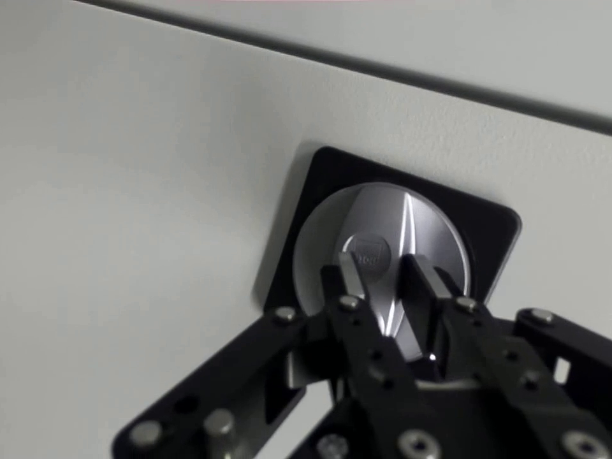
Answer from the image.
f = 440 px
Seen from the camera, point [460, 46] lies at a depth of 0.18 m.
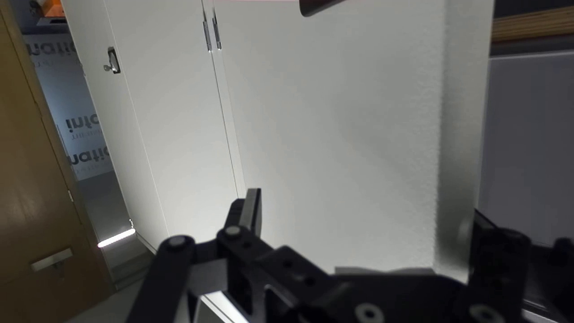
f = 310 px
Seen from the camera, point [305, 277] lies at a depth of 0.09 m.
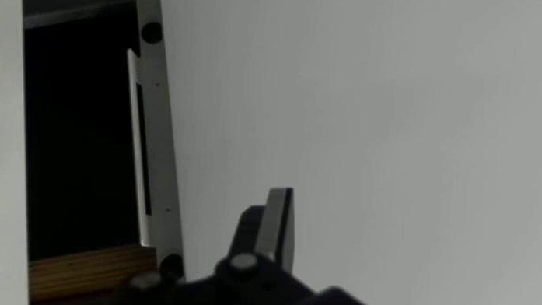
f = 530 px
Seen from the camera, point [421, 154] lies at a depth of 0.30 m.
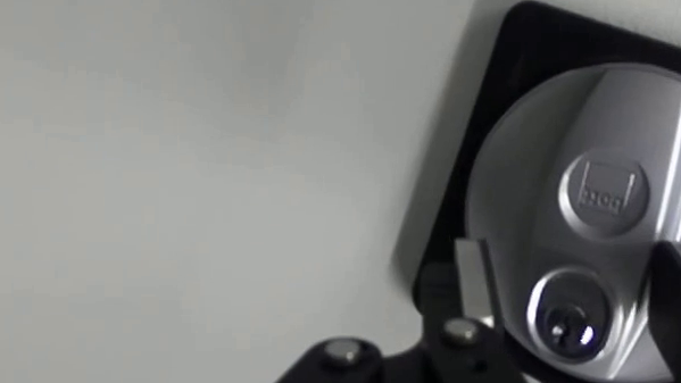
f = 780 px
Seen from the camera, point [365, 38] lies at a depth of 0.23 m.
